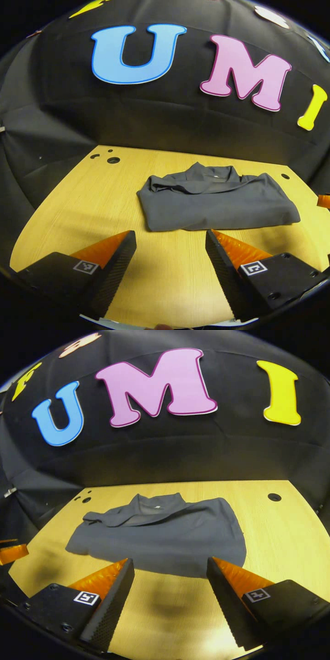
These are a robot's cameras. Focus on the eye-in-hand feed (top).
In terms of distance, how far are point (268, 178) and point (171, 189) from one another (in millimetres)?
414

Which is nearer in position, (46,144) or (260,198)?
(260,198)

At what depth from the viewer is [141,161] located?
588 mm

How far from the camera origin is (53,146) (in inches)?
22.21

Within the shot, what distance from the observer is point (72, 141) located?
58.8cm

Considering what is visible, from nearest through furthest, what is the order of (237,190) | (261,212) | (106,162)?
(261,212) → (237,190) → (106,162)

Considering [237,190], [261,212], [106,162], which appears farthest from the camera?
[106,162]

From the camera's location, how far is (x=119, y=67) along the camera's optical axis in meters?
0.36

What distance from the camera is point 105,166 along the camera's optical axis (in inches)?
21.33

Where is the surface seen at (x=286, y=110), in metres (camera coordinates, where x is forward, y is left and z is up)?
(0.415, -0.502, 0.267)

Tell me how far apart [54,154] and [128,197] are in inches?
20.45

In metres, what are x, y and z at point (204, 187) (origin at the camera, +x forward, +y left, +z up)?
(0.459, -0.129, -0.084)

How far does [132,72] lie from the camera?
1.228ft

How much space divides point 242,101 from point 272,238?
0.53m

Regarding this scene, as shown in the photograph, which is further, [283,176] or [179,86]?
[283,176]

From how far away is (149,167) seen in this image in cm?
55.8

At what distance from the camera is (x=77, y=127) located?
542mm

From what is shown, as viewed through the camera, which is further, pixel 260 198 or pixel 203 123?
pixel 203 123

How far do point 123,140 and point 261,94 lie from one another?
59.5 centimetres

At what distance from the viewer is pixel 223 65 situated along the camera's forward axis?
34.1cm

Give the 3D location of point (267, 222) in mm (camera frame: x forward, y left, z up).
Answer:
(331, -309, -195)

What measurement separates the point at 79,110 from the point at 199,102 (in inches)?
18.00

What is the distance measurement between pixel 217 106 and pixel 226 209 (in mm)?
390
